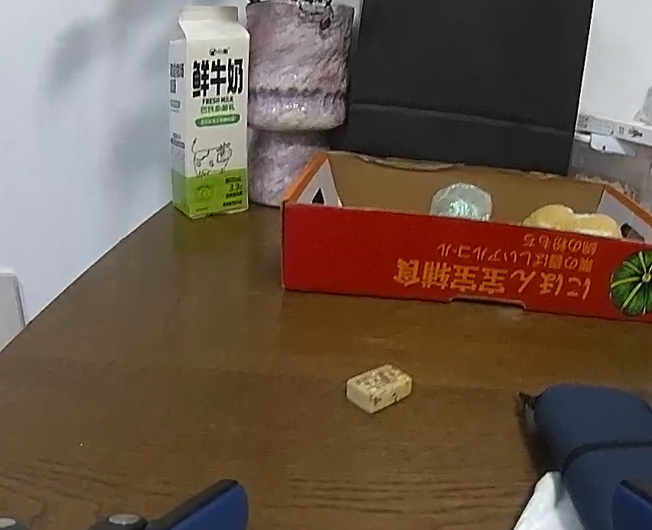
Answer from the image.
Straight-line distance, the surface at 158,180 to the surface at 456,409: 62 cm.
The surface at 24,266 sits 88 cm from the camera.
The direct distance between the surface at 511,265 and the surface at 515,275 works out to 1 cm.
Between the surface at 158,180 and the surface at 511,265, the one more in the foreground is the surface at 511,265.
From where the picture was taken, the surface at 89,37 is about 73 cm away.
The surface at 412,332 is at a depth of 39 cm.
The segment joining the surface at 412,332 and the surface at 24,266 has a length of 75 cm.
